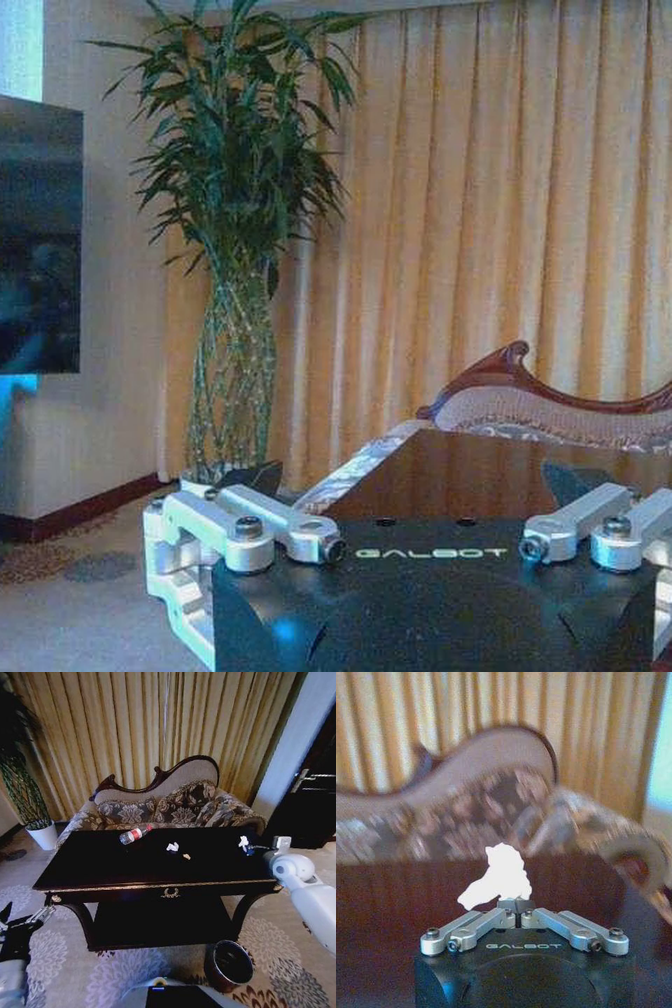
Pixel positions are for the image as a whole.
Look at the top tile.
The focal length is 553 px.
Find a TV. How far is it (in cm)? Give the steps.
Pixel: (4, 230)
Endpoints: (9, 98), (9, 373)
Apparent size = 373 - 98 = 275 px
True size ≈ 92.3 cm
Depth = focal length · true size / apparent size = 553 · 92.3 / 275 = 185.6 cm
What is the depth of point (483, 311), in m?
2.438
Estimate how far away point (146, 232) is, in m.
2.632
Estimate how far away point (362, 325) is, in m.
2.605
